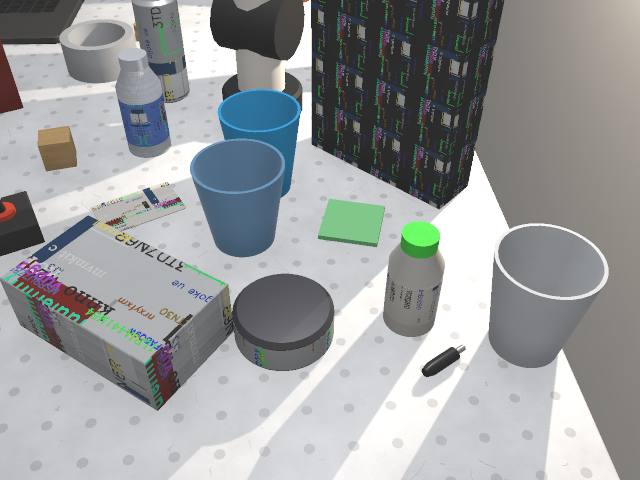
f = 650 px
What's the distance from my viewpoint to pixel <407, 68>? 24.6 inches.
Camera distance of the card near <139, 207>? 27.2 inches.
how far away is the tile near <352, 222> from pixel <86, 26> 20.6 inches.
